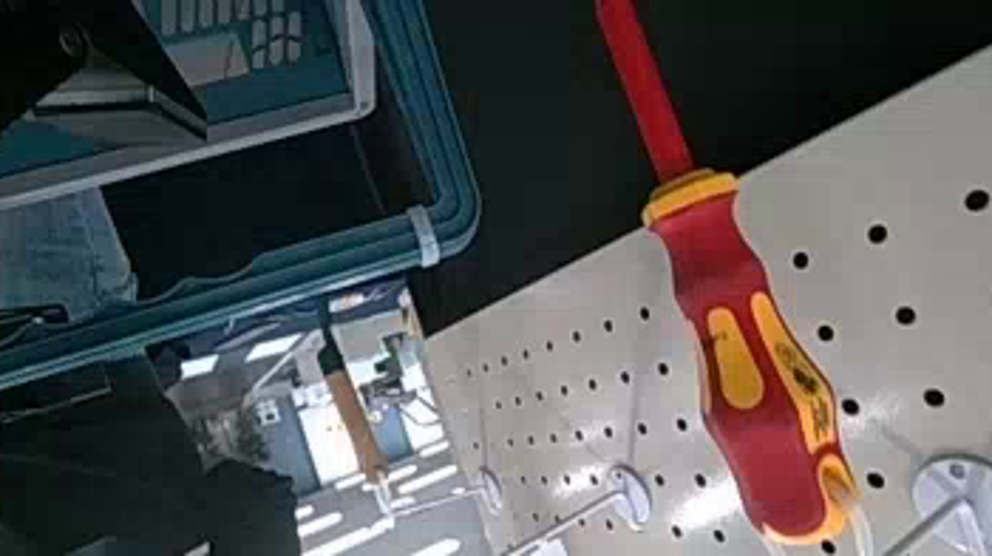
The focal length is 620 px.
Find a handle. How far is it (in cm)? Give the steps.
Location: (763, 387)
Edge pixels: (667, 189), (830, 538)
Size in pixels = √((830 - 667)² + (538 - 189)²) = 385 px
Real size ≈ 9.6 cm
Depth = focal length · real size / size in pixels = 620 · 9.6 / 385 = 15.5 cm
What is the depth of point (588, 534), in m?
0.40
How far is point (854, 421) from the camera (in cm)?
22.8
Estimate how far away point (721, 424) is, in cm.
15.8
